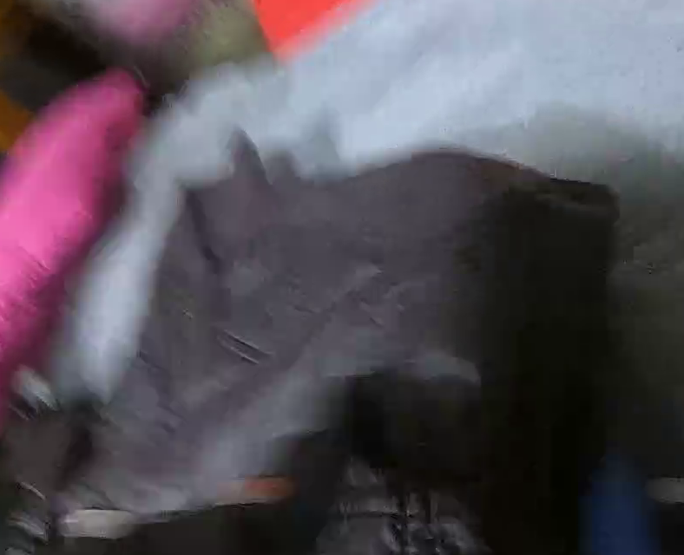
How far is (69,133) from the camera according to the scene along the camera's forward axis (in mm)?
473

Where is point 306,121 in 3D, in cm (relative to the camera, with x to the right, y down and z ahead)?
(-2.3, -9.1, 31.1)

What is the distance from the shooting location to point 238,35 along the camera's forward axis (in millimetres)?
793

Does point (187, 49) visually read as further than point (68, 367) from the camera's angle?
Yes

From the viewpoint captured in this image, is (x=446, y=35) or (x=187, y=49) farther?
(x=187, y=49)

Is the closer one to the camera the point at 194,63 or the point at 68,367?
the point at 68,367

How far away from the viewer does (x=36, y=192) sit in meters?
0.405

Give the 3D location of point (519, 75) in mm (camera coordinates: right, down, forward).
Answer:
(61, -72, 174)

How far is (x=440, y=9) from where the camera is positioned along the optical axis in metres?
0.245

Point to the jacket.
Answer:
[367,296]

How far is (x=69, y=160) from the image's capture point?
1.431ft

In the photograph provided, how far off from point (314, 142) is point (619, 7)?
0.178 metres

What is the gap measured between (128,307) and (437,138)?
305mm

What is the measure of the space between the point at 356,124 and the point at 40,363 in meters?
0.511

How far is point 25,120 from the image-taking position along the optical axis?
2.514ft

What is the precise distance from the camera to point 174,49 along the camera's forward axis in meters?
0.828

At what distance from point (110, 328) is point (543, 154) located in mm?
392

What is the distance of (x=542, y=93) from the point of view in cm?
16.2
